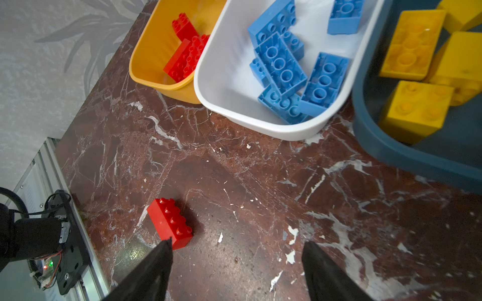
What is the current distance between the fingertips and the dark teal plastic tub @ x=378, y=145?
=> Approximately 121 mm
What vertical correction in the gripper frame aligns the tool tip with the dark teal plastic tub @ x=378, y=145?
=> Up by 36 mm
